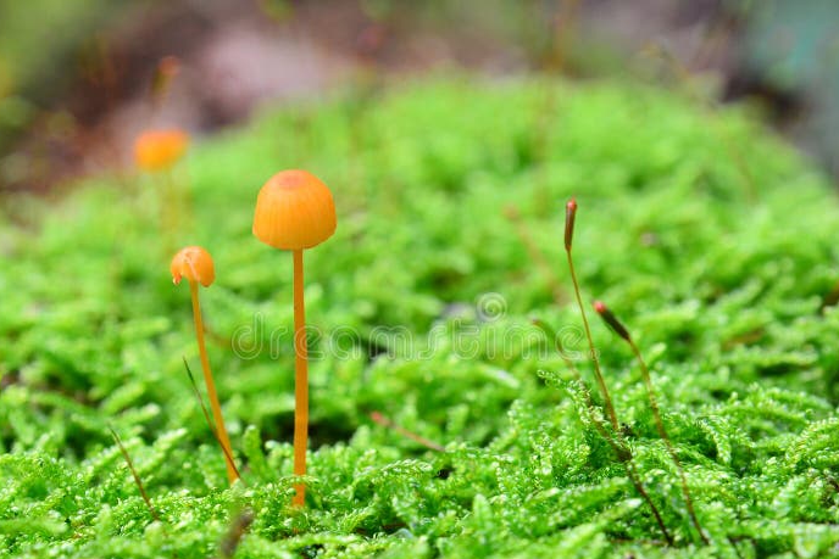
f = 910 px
> Give me the range from the camera to the thin brown stalk at (655, 411). Use inches. Use a full sentence.
The range from the camera to the thin brown stalk at (655, 411) is 3.7in.
> Find the depth of the mushroom stem at (300, 376). Use inches. Use a full sentence.
The estimated depth of the mushroom stem at (300, 376) from the camera is 3.9in.
> Check whether the distance from the camera to the tall orange mushroom at (295, 233) is below 8in. Answer yes or no.
yes
> Say the depth of the spot at (277, 195). Use inches. Use a full sentence.
The camera depth at the spot at (277, 195) is 3.6in.
> Please report the distance between the lens and the spot at (405, 473). Use inches. Use a full sentence.
The spot at (405, 473) sits 4.0in from the camera.
